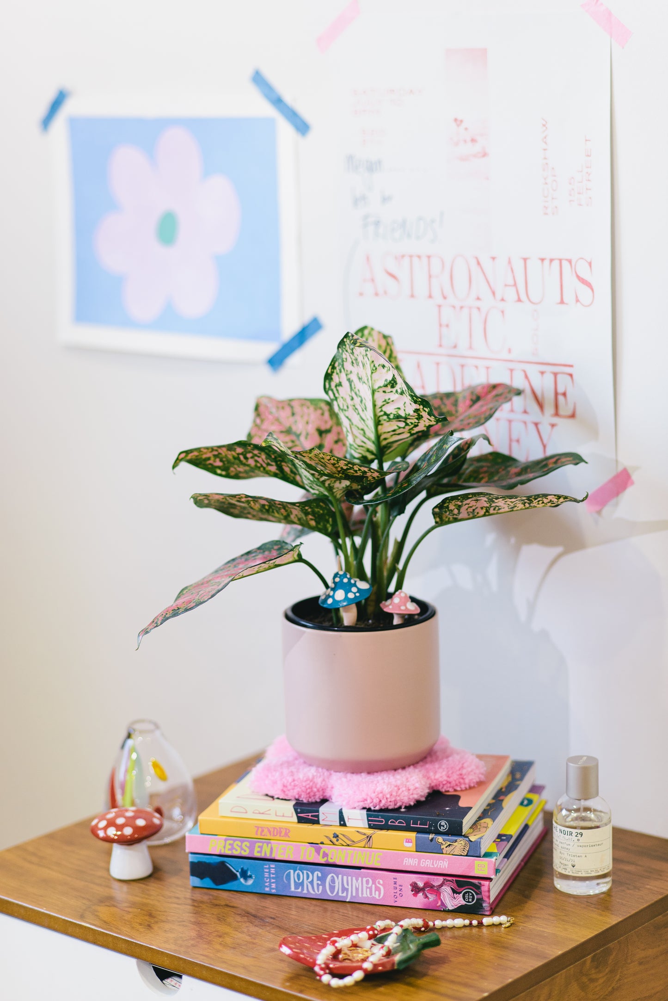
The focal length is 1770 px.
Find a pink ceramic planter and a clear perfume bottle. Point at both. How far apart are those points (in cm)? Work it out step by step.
Pink ceramic planter: at (361, 691), depth ≈ 139.1 cm
Clear perfume bottle: at (582, 832), depth ≈ 136.5 cm
Gap in the image plane ≈ 20.0 cm
Depth gap = 139.1 - 136.5 = 2.6 cm
Straight-line distance = √(gap in the image plane² + depth gap²) = √(20.0² + 2.6²) = 20.2 cm
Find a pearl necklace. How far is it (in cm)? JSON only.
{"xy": [385, 946], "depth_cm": 128.0}
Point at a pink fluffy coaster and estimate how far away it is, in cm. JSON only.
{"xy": [366, 785], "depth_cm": 139.2}
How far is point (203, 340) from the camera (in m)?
1.760
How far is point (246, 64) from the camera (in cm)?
166.8
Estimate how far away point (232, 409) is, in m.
1.760
